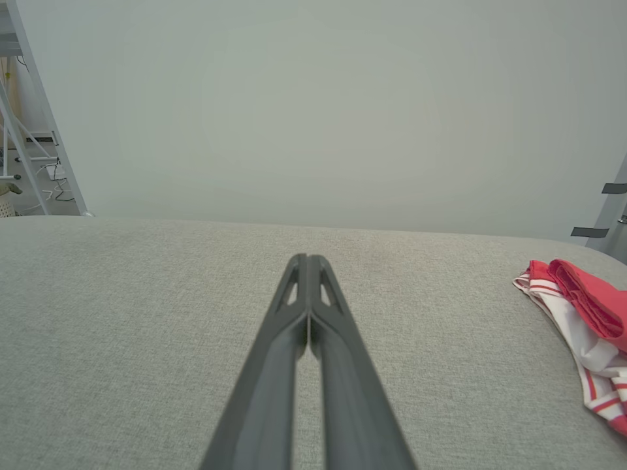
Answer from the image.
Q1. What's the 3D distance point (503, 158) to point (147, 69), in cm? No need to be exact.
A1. Approximately 71 centimeters.

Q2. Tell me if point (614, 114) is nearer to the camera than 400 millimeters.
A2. No.

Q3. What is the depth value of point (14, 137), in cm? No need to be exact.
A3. Approximately 123 centimeters.

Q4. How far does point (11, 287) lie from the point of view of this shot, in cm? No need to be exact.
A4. Approximately 34 centimeters.

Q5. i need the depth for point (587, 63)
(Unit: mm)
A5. Approximately 508 millimeters.

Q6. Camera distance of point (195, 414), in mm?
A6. Approximately 218 millimeters.

